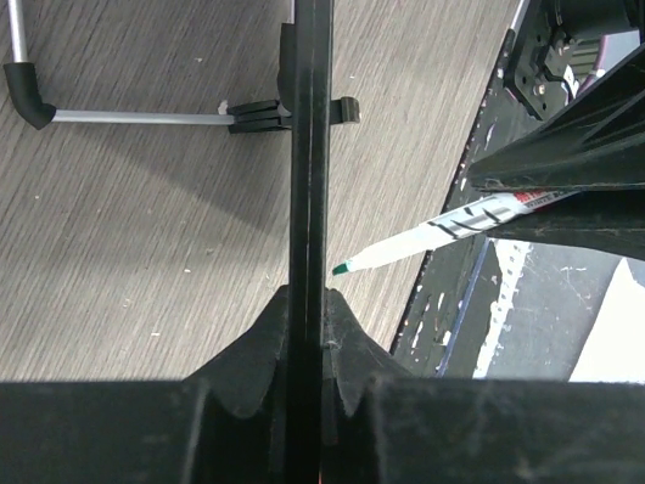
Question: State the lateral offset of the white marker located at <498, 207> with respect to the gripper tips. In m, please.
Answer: 0.063 metres right.

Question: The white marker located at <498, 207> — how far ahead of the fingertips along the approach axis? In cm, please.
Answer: 3.5 centimetres.

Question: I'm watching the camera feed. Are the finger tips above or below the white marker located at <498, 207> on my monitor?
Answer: Below.

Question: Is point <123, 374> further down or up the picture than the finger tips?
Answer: Down.

